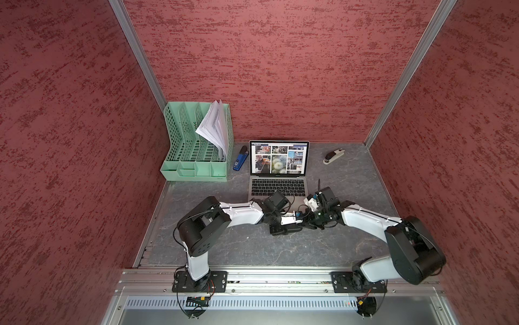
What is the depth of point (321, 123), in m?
1.16
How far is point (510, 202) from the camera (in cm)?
54.1
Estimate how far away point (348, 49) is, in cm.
84.2
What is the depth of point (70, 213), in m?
0.56
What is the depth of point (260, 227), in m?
0.89
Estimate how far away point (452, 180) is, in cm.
70.9
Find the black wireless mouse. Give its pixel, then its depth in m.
(275, 229), 0.804 m
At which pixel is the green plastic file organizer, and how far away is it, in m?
(194, 161), 1.024 m
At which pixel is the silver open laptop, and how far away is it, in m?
(275, 166), 1.037 m
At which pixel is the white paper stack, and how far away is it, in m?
(214, 126), 0.894 m
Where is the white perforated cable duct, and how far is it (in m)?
(347, 303), 0.720 m
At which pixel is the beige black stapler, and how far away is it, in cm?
(330, 157), 110.6 cm
